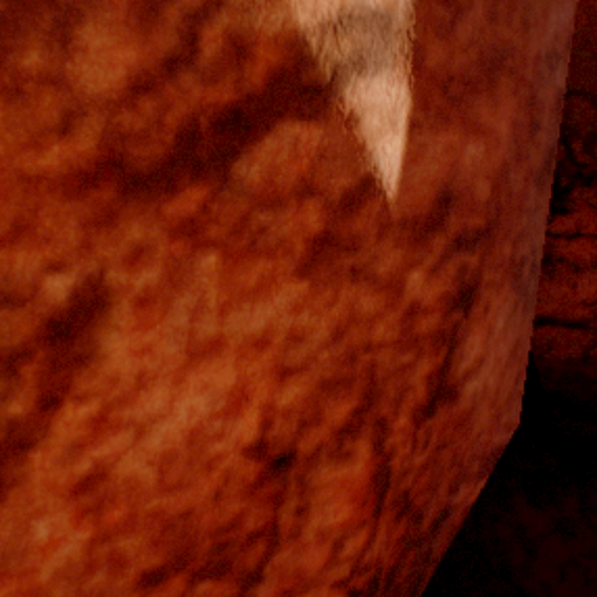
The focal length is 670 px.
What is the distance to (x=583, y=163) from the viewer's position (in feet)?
22.5

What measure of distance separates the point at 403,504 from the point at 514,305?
1.26 meters

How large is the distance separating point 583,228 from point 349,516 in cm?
516

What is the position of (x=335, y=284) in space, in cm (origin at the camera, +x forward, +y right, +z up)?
(263, 14, 7)

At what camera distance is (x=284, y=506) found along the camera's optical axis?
304 cm

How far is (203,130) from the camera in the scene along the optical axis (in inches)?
79.1

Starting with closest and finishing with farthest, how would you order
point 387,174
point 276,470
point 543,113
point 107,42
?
1. point 107,42
2. point 387,174
3. point 276,470
4. point 543,113

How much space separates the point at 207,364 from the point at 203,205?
2.01ft

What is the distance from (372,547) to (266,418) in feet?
3.79

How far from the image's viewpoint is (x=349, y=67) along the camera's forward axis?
7.36 ft

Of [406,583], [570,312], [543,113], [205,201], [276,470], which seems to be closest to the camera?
[205,201]

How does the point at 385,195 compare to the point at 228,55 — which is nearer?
the point at 228,55

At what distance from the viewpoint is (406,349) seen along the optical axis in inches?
120

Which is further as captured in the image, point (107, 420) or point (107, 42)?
point (107, 420)

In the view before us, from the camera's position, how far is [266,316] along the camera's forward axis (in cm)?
251

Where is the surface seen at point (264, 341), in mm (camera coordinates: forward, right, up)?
(2566, -130, -135)

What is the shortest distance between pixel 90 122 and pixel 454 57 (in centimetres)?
171

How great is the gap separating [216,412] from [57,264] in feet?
2.95

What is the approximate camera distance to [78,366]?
7.14 ft

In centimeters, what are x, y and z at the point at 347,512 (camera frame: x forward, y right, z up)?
(327, 22, -91)

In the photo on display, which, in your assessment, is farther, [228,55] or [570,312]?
[570,312]

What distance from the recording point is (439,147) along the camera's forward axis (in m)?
2.83

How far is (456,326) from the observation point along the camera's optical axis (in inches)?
130
